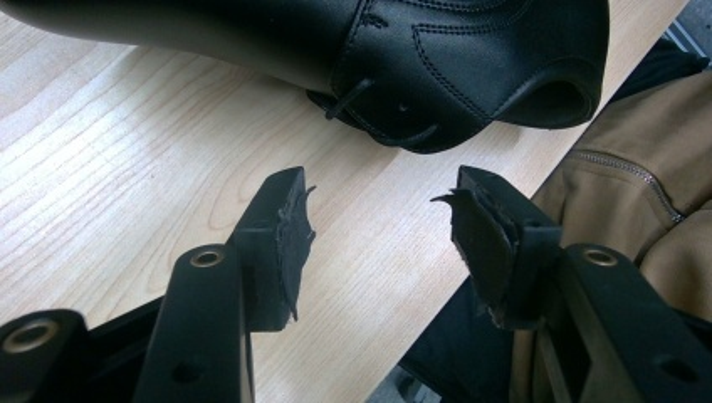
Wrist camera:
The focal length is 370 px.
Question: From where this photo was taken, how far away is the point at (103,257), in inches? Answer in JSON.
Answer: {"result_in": 7.4}

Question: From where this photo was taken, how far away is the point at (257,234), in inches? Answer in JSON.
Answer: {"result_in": 3.1}

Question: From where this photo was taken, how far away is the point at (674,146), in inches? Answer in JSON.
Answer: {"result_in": 10.3}

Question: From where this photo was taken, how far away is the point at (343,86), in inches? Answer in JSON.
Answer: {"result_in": 5.7}

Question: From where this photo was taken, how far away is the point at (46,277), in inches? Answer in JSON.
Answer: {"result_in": 7.1}

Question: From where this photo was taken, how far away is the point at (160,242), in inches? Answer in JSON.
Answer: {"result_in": 7.6}

